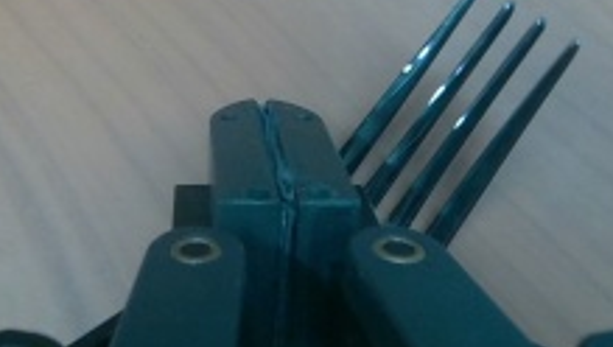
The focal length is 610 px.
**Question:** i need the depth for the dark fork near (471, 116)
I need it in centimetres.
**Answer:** The dark fork near (471, 116) appears at a camera distance of 11.7 centimetres.

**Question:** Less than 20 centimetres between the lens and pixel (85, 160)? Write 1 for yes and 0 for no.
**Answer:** 1

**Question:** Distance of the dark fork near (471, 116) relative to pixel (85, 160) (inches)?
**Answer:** The dark fork near (471, 116) lies at a distance from pixel (85, 160) of about 2.9 inches.

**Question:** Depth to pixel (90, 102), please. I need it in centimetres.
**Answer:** Seen from the camera, pixel (90, 102) lies at a depth of 11.6 centimetres.

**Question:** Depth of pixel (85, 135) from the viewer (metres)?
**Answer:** The distance between the lens and pixel (85, 135) is 0.115 metres.

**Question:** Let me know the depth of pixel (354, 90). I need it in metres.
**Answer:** The camera sees pixel (354, 90) at a depth of 0.118 metres.

